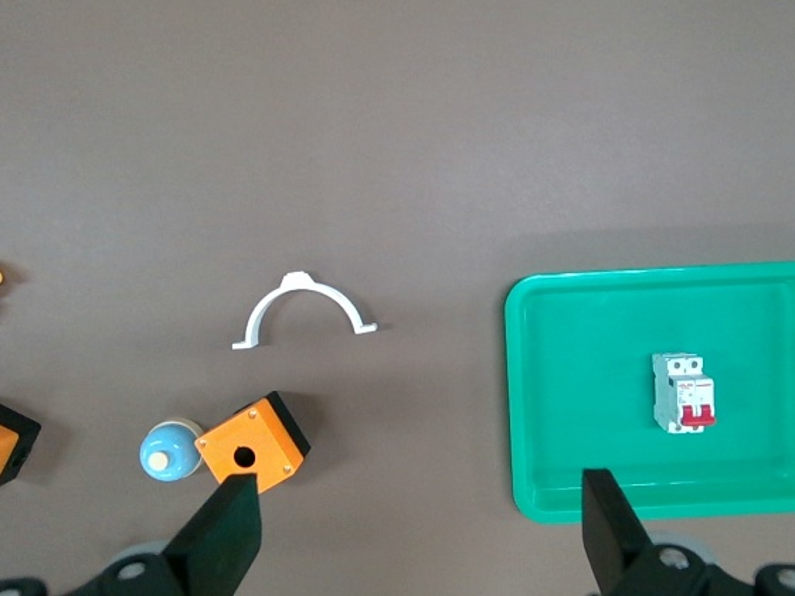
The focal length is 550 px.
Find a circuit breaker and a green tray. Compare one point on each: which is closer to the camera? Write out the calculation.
Circuit breaker: at (682, 392), depth ≈ 51.9 cm
Green tray: at (532, 407), depth ≈ 59.0 cm
Compare the depths: 51.9 < 59.0
Closer to the camera: circuit breaker
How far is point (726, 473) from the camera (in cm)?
59.0
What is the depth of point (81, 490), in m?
0.600
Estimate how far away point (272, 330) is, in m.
0.587
